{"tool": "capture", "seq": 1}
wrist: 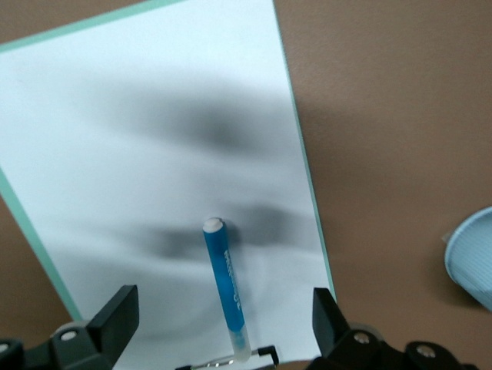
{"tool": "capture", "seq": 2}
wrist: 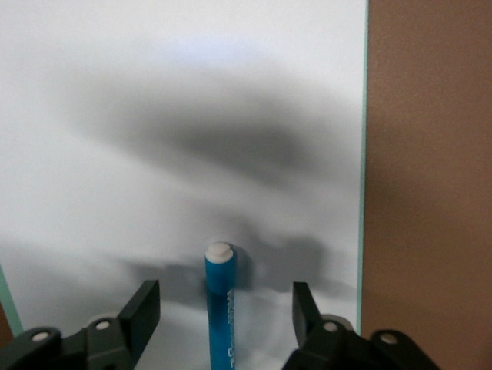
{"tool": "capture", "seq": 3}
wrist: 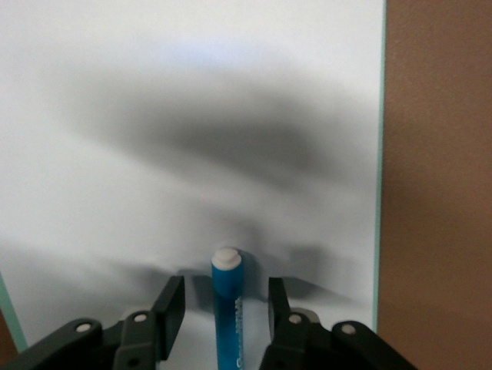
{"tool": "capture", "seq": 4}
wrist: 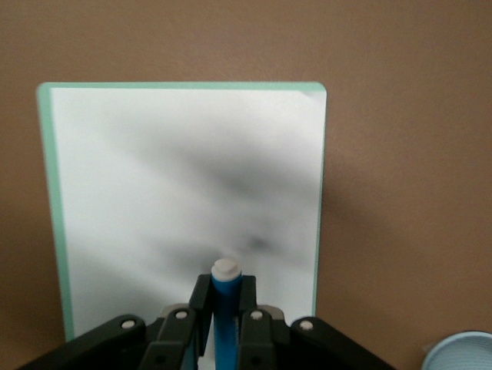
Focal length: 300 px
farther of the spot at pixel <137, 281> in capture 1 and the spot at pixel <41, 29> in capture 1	The spot at pixel <137, 281> in capture 1.
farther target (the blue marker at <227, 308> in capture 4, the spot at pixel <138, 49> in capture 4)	The spot at pixel <138, 49> in capture 4.
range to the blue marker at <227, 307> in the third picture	152 mm.
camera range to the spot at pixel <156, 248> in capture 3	162 mm.
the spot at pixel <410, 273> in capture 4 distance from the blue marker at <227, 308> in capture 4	172 mm.
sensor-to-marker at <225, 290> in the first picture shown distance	233 mm.
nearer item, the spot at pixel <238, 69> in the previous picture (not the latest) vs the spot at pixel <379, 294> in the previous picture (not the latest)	The spot at pixel <238, 69> in the previous picture (not the latest).
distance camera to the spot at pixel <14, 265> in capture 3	170 mm.
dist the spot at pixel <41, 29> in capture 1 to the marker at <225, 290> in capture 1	218 mm.
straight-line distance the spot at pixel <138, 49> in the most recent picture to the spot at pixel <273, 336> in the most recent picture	218 mm.
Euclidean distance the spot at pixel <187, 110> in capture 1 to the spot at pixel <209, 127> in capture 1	18 mm.
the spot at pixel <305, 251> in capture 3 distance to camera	159 mm.
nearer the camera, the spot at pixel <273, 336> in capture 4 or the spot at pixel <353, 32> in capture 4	The spot at pixel <273, 336> in capture 4.
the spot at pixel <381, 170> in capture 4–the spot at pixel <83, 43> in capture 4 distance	250 mm.
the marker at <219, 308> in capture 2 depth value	164 mm.
